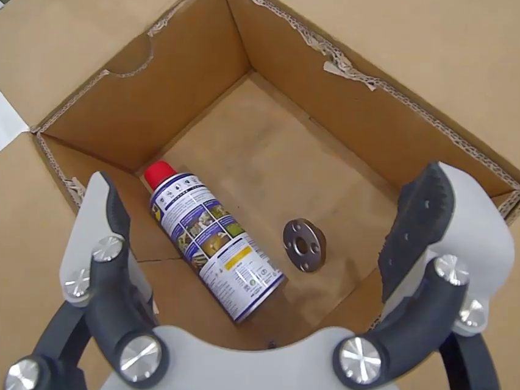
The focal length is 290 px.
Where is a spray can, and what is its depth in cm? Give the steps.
Pixel: (216, 247)
Edge pixels: (182, 255), (230, 214)
Size in pixels = √((230 − 182)² + (255 − 214)²) = 63 px
Real size ≈ 6.4 cm
Depth = focal length × real size ÷ size in pixels = 290 × 6.4 ÷ 63 = 29.5 cm
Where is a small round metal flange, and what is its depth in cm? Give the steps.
Pixel: (303, 245)
Edge pixels: (298, 218), (312, 272)
Size in pixels = √((312 − 298)² + (272 − 218)²) = 56 px
Real size ≈ 5.7 cm
Depth = focal length × real size ÷ size in pixels = 290 × 5.7 ÷ 56 = 29.5 cm
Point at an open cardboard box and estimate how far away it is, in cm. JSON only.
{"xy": [420, 19], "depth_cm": 20.5}
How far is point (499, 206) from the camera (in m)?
0.177
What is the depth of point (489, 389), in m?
0.065
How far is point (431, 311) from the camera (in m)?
0.066
